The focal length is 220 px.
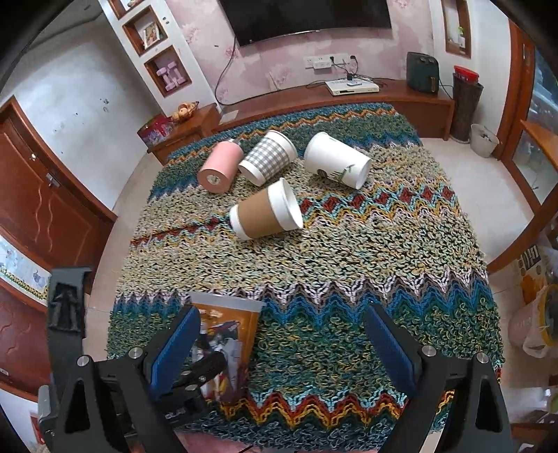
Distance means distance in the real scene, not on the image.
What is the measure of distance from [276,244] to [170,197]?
12.09 inches

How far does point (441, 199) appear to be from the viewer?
0.260m

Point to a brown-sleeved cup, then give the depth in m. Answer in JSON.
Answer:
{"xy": [264, 214], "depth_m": 0.264}

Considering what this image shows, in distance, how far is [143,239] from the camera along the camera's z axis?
0.406m

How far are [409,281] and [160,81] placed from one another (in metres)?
1.917

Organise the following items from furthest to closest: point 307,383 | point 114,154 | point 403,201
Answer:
point 114,154
point 403,201
point 307,383

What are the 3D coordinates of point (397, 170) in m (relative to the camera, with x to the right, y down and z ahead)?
(0.193, -0.126, 0.308)

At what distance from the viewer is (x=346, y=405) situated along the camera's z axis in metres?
0.179

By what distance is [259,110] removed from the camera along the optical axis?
121.3 cm

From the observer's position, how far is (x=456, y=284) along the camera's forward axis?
20.1 centimetres

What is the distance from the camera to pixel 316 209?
311mm

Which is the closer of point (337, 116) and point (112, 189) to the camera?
point (337, 116)

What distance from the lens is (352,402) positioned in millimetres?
180

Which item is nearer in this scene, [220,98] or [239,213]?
[239,213]

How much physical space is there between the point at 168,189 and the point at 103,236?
1951mm

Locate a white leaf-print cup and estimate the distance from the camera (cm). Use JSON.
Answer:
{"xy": [336, 164], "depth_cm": 28.1}

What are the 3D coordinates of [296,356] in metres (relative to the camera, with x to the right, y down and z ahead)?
(0.016, 0.124, 0.220)

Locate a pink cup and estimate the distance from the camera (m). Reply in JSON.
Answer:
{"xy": [218, 171], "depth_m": 0.342}

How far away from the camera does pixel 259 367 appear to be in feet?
0.736

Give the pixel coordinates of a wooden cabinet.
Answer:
(348, 100)

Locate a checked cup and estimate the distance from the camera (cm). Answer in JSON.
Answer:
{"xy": [269, 158], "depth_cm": 32.8}

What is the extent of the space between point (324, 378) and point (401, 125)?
48.8 cm
